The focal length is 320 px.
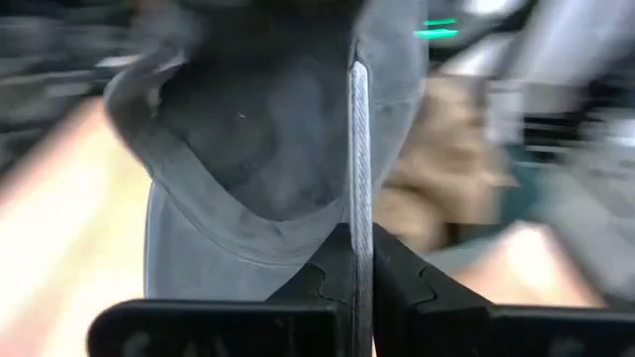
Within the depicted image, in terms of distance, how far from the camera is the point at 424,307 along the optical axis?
5.5 centimetres

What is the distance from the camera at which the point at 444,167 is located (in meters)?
0.315

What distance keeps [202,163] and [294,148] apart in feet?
0.166

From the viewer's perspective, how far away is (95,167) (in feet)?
1.448

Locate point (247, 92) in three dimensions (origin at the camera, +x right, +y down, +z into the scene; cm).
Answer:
(-4.0, -4.9, 17.5)

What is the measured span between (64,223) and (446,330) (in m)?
0.446

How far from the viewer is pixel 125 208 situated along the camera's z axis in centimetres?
39.5

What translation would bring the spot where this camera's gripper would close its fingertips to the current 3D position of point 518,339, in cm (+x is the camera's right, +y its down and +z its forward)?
(1.2, -0.1, -7.4)

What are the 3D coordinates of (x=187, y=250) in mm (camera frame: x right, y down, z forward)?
(-65, 33, 155)

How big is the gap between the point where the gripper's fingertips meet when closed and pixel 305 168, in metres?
0.073

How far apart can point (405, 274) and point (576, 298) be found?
0.470m

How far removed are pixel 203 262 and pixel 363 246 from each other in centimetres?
9.9

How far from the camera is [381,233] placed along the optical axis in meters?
0.092

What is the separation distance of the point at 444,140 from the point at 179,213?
26.9cm

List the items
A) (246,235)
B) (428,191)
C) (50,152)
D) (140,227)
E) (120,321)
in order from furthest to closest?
1. (50,152)
2. (140,227)
3. (428,191)
4. (246,235)
5. (120,321)

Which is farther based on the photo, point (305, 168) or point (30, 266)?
point (30, 266)

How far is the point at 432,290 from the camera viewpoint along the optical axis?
62 mm

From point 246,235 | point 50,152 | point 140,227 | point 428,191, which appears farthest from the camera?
point 50,152

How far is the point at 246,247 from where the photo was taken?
0.155 metres

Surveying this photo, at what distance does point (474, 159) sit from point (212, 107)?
0.260m

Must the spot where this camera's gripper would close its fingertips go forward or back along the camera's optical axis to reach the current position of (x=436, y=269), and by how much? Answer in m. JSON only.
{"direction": "back", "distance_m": 0.039}

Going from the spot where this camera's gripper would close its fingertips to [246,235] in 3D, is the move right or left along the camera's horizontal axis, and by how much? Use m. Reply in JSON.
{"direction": "left", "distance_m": 0.047}

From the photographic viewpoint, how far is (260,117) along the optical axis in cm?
17.7

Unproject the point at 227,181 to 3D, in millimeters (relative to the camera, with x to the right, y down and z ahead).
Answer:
(-51, 0, 175)

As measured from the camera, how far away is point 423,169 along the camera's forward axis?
32.2cm

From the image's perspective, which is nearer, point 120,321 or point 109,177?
point 120,321

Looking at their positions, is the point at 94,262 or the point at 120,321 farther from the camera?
the point at 94,262
